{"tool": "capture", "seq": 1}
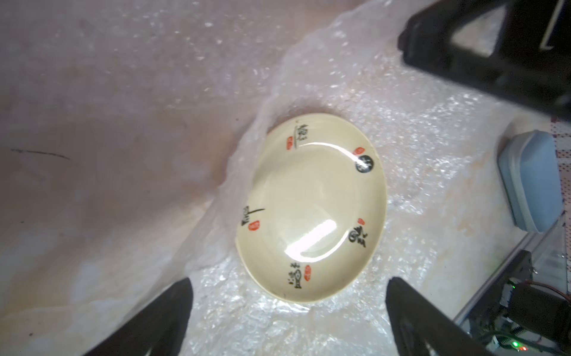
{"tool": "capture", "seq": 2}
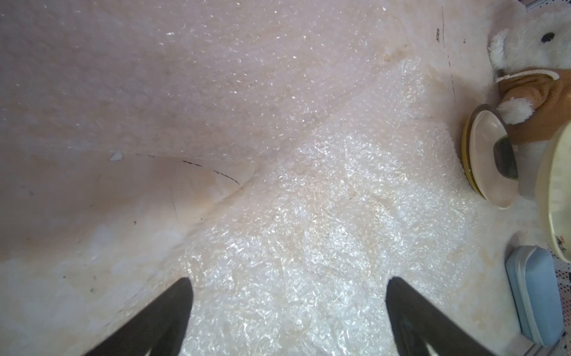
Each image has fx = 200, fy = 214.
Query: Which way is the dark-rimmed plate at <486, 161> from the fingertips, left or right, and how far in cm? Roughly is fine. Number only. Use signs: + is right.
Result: 34
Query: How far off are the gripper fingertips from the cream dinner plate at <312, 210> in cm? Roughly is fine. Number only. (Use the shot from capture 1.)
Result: 10
